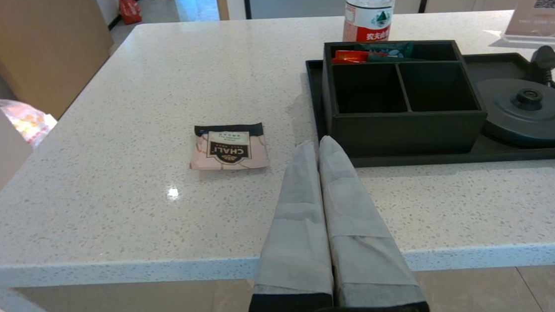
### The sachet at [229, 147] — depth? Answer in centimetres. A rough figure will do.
40 centimetres.

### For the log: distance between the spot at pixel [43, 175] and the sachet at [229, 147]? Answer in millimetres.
222 millimetres.

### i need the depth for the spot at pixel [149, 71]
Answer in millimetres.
573 millimetres.

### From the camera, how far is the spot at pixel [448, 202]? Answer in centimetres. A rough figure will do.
33 centimetres.

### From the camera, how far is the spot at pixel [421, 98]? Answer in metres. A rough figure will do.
0.41 metres.

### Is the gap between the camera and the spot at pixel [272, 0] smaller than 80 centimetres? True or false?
False.

